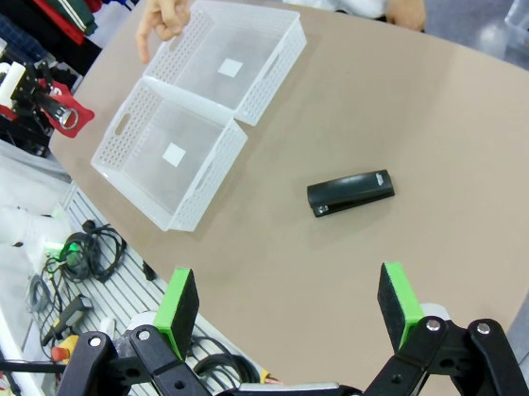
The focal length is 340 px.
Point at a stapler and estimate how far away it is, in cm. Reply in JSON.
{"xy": [350, 192], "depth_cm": 44.9}
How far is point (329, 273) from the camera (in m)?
0.465
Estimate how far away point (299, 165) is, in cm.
53.7
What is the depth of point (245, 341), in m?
0.477
